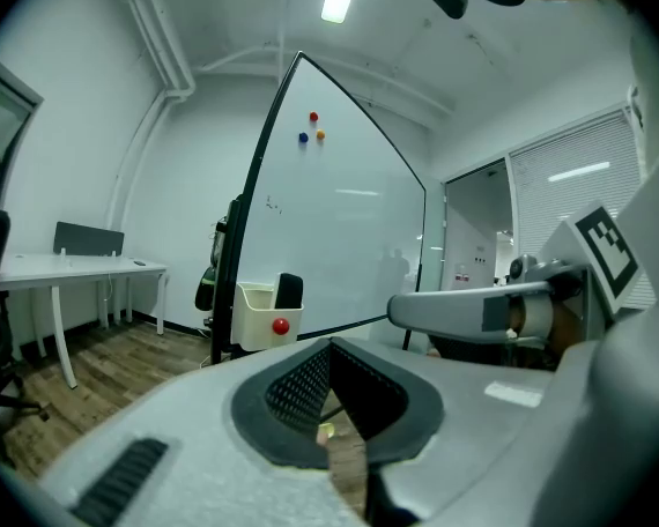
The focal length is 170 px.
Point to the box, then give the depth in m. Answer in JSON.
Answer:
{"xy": [258, 316], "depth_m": 0.285}

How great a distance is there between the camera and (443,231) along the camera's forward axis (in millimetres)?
2078

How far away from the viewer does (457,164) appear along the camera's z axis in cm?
181.3

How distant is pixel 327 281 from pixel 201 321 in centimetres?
187.1

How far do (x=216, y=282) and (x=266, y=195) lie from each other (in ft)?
0.720

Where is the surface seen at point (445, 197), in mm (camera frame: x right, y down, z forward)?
(1617, -907, 2082)

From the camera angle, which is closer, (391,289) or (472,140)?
(391,289)

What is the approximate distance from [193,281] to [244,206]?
1.800m

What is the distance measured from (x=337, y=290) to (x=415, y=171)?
7.956ft

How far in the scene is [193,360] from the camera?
4.028ft

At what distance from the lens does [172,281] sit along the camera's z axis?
1.497 meters

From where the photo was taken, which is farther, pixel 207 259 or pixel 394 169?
pixel 207 259

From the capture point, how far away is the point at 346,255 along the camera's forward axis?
591mm

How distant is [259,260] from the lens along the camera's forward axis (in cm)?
37.9

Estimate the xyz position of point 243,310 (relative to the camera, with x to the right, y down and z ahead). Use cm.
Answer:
(-15.5, 8.6, 29.3)

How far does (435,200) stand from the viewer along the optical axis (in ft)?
6.673

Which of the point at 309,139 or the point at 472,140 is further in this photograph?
the point at 472,140

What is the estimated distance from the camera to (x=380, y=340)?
6.365 ft
